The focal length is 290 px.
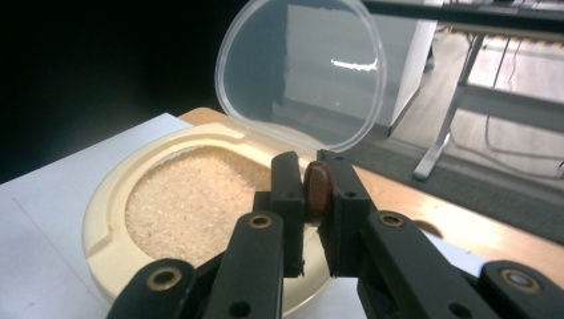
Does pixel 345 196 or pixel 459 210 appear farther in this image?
pixel 459 210

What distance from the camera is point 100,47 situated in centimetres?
104.4

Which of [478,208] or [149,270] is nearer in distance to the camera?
[149,270]

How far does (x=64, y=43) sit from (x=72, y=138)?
346 millimetres

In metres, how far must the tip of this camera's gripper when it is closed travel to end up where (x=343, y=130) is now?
0.12

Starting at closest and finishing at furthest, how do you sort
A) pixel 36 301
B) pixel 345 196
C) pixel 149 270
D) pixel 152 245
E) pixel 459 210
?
pixel 149 270 < pixel 345 196 < pixel 152 245 < pixel 36 301 < pixel 459 210

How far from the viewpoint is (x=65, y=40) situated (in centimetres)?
95.6

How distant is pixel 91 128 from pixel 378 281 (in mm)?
1323

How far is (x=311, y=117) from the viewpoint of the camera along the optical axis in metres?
0.24

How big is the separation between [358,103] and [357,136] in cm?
2.5

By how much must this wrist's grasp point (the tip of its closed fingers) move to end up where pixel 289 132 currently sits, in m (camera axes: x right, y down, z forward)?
(-0.002, -0.031, 0.147)

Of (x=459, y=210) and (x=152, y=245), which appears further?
(x=459, y=210)

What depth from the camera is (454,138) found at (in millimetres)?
1856

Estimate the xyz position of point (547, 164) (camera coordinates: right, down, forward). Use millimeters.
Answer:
(1530, 29, 1652)

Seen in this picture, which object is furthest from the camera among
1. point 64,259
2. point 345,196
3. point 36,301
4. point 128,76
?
point 128,76

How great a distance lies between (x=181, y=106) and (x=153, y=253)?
4.462 feet

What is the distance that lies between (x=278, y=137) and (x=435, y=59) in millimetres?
3216

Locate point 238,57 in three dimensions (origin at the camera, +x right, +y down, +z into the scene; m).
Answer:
(-0.041, -0.097, 0.276)

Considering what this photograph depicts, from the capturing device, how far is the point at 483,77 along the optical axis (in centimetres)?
178.0

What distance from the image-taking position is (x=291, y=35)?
0.801ft

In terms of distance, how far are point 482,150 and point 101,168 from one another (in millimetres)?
1990

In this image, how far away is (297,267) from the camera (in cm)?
8.2

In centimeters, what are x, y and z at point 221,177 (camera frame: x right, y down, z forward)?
(-5.4, 1.7, 26.2)

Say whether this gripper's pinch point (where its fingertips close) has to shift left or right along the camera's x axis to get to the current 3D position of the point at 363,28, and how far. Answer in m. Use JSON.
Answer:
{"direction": "right", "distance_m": 0.051}

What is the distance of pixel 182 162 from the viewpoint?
10.44 inches

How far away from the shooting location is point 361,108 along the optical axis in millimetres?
214

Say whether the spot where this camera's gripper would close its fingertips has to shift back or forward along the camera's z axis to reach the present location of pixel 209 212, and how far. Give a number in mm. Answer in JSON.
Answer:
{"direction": "forward", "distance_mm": 107}
